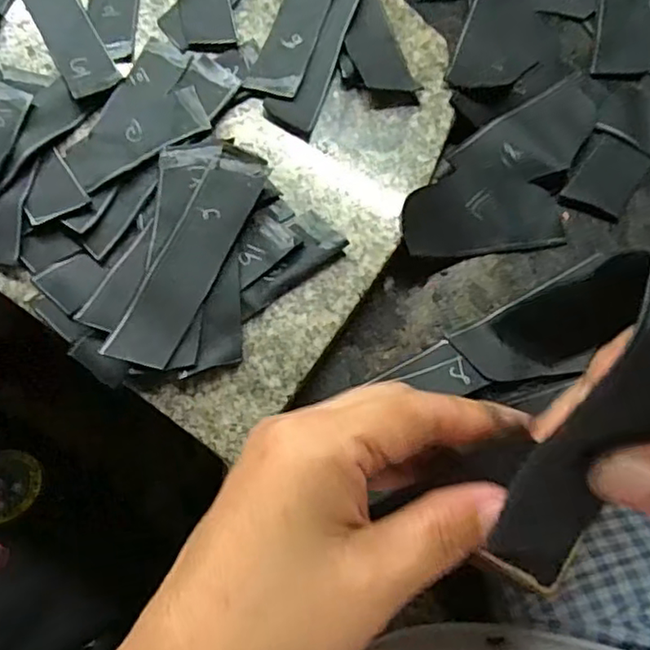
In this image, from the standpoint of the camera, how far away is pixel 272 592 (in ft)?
0.516

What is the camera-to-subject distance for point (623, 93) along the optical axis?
363 millimetres

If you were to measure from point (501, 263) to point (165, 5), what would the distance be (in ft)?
0.792

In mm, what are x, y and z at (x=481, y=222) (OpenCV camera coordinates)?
(82, -54, 331)

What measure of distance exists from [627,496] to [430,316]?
158mm

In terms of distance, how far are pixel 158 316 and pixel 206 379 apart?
0.037 metres

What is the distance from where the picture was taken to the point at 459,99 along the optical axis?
0.339m

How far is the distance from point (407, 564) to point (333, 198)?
0.196m

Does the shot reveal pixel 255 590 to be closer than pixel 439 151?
Yes

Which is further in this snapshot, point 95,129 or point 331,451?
point 95,129

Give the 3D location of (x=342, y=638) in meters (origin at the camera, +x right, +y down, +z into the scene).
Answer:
(0.004, 0.083, 0.164)

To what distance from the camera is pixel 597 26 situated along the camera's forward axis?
0.376 meters

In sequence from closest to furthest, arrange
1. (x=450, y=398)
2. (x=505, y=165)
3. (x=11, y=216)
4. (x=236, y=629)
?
(x=236, y=629) → (x=450, y=398) → (x=11, y=216) → (x=505, y=165)

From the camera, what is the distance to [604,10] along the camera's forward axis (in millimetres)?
379

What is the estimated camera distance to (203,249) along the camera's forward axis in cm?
29.3

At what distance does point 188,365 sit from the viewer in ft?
0.914

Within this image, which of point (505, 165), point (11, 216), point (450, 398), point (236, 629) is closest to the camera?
point (236, 629)

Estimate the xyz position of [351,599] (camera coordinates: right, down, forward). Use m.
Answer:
(0.007, 0.073, 0.165)

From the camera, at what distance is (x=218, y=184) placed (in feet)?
0.987

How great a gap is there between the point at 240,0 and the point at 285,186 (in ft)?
0.412

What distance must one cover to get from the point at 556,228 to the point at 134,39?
0.256 meters

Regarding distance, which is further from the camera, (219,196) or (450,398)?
(219,196)

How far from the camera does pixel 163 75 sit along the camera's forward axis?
0.333m
